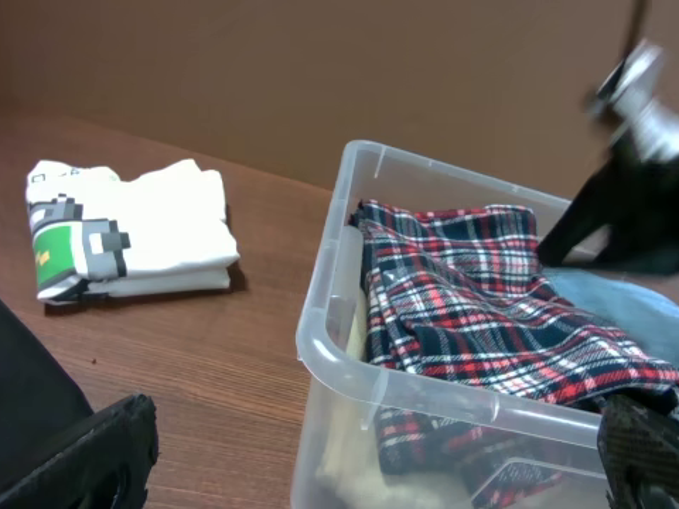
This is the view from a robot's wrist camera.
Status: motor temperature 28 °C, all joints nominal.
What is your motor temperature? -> 28 °C
How far into the scene is the surface at (218, 316), counting from the camera (centimeters)? Just the number. -> 36.8
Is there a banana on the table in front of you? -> No, I don't see a banana on the table.
Is it the surface at (33, 250) or the container at (331, 332) that's closer to the camera? -> container at (331, 332)
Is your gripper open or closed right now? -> It is open.
How far away does the surface at (218, 318) sit from the point where this was shot (centimeters)? Just the number. -> 36.5
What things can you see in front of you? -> I can see a folded white cloth with a grey and green design, a clear plastic bin holding plaid and light blue fabric, a wooden surface, a plain wall, and a blurry black and silver object, possibly another gripper.
